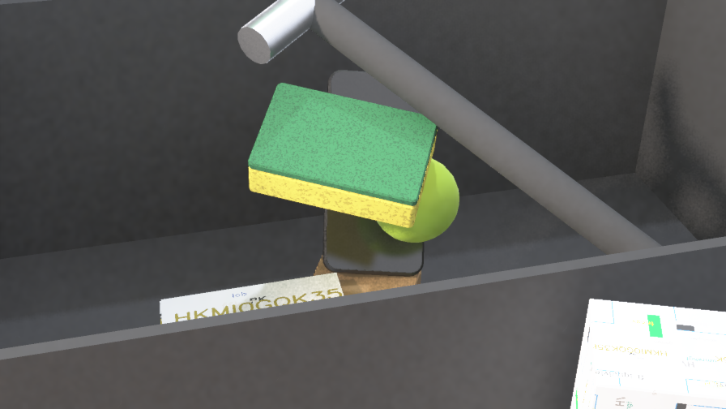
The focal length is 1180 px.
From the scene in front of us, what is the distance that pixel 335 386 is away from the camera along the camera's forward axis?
58.4 centimetres

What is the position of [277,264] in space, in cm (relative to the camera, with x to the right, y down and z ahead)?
(-6.9, 4.9, 95.1)

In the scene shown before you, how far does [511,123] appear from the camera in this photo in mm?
1021

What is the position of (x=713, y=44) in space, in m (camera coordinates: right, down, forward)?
(0.281, -0.128, 0.941)

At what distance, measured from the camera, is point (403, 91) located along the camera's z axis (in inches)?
29.42

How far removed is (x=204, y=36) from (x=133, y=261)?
0.633 feet

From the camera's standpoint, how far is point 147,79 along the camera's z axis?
0.898 metres

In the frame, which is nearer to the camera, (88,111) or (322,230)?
(88,111)

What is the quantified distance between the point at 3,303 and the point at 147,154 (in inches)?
6.24

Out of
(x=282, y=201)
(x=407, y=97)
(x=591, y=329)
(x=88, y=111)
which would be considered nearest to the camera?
(x=591, y=329)

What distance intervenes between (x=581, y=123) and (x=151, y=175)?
14.95 inches

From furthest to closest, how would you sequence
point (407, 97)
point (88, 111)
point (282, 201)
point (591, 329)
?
point (282, 201) → point (88, 111) → point (407, 97) → point (591, 329)

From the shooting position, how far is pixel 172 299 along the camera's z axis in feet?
2.598

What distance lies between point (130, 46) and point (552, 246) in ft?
1.253

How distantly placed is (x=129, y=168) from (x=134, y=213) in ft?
0.140

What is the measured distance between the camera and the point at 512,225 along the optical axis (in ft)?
3.319

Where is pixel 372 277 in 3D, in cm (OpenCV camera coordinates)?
(0.7, 5.1, 82.0)

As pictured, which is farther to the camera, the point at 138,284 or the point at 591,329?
the point at 138,284

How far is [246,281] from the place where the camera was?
3.053 ft

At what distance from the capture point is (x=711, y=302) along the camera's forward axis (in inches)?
24.85

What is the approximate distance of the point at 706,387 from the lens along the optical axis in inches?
20.55

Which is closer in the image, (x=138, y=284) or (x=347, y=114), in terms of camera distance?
(x=347, y=114)

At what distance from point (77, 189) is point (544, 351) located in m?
0.460
